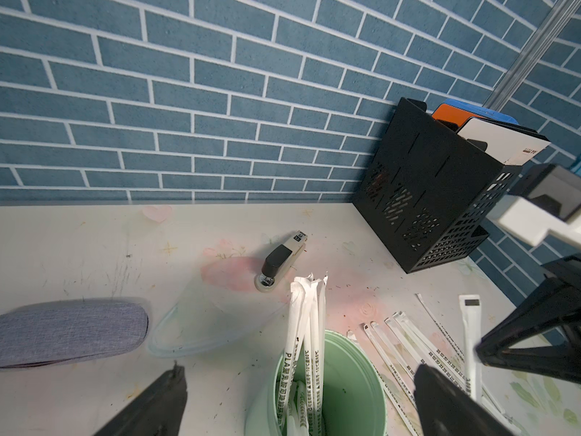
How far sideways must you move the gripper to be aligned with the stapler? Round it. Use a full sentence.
The left/right gap between the gripper fingers and the stapler measures 0.03 metres to the left.
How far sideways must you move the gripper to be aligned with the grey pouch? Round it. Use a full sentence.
The left/right gap between the gripper fingers and the grey pouch measures 0.27 metres to the left.
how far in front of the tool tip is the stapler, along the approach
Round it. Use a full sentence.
Looking down the gripper's axis, the fingertips are behind the stapler by 0.30 metres.
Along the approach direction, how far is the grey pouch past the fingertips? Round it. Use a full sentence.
Counting only the direction the gripper points, the grey pouch is ahead of the jaw tips by 0.14 metres.
